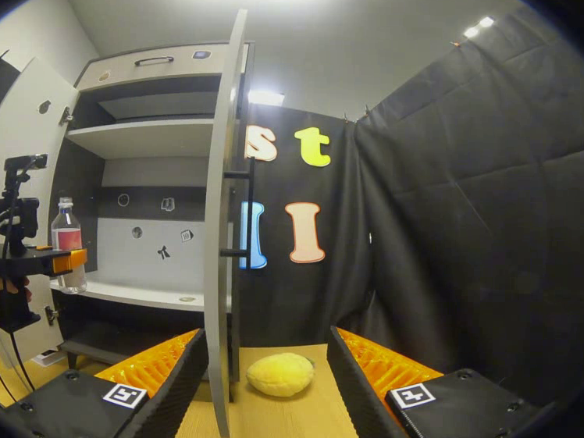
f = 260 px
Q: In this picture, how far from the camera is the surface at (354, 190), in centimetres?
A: 126.1 cm.
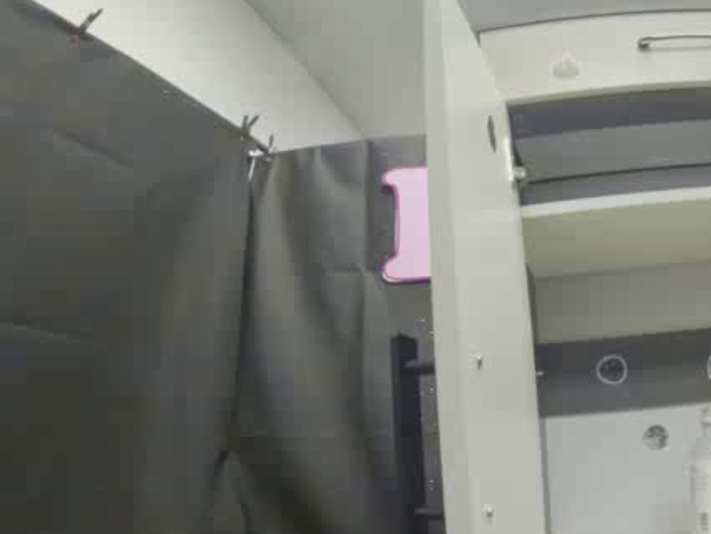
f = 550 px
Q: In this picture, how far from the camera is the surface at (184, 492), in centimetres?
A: 91.4 cm.
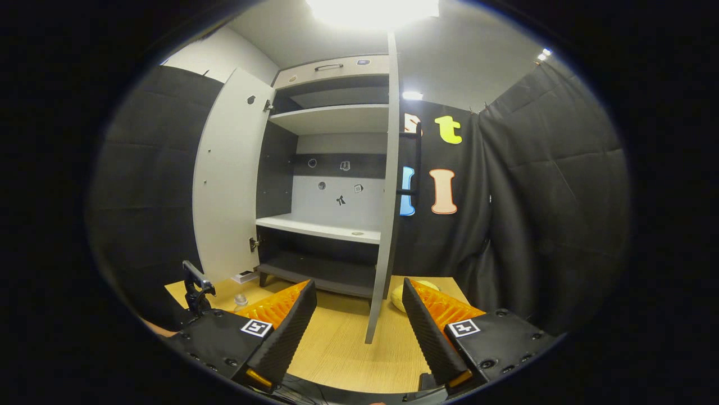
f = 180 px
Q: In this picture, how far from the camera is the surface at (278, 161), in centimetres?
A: 71.2 cm.
